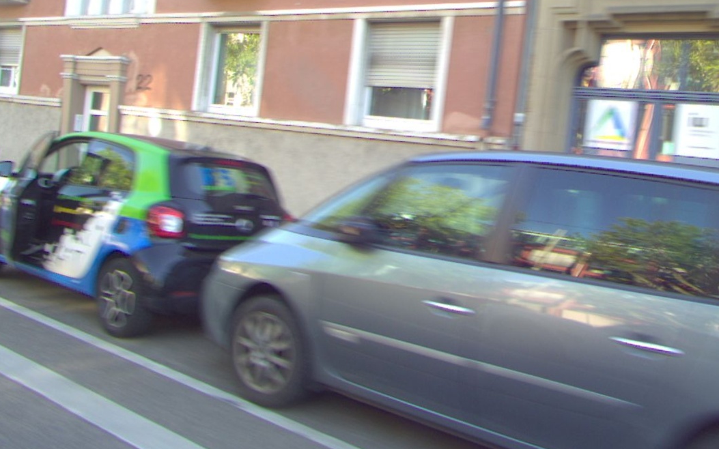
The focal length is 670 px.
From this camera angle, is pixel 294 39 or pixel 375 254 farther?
pixel 294 39

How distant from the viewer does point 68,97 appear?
1489cm

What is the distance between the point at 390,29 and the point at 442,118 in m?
1.75

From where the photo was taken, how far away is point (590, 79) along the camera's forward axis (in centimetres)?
886

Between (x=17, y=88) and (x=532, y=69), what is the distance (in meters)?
13.0

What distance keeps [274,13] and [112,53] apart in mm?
4640

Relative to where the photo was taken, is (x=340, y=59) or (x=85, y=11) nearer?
(x=340, y=59)

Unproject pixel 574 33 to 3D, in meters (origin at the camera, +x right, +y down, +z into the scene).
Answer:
(2.66, -2.29, 7.97)

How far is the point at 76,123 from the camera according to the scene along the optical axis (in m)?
15.0

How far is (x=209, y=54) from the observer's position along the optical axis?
12.3m

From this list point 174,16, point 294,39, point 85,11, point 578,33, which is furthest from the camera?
point 85,11

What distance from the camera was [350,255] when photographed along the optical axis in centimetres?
393

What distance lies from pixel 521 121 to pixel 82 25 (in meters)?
10.4

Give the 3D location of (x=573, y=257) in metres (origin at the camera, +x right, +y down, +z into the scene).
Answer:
(0.97, 0.15, 2.96)

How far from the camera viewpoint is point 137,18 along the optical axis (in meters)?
13.5

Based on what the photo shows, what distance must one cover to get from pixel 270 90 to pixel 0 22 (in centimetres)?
943

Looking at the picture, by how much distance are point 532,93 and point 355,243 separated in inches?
199

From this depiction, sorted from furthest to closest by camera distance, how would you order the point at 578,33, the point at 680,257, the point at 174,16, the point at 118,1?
the point at 118,1 > the point at 174,16 > the point at 578,33 > the point at 680,257

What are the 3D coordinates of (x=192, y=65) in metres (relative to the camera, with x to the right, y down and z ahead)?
(-2.91, -2.75, 12.51)

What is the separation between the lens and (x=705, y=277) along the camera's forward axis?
265 cm

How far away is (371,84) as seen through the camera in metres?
10.0

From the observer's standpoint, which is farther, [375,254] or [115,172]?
[115,172]

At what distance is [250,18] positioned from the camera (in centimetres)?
1144
